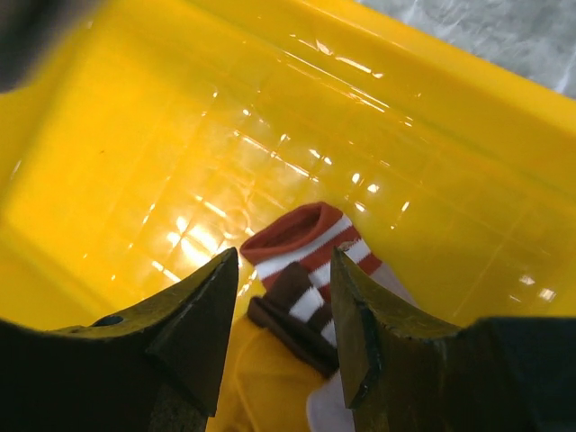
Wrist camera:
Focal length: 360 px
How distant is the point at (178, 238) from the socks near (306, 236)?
Approximately 8.9 cm.

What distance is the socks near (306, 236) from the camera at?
The depth is 19.8 cm.

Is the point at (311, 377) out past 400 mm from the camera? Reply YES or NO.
NO

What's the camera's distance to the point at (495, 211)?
19.1 cm.

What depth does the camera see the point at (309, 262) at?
The camera is 19.8 cm from the point at (309, 262).

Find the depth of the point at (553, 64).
I'd estimate 19.0 cm.

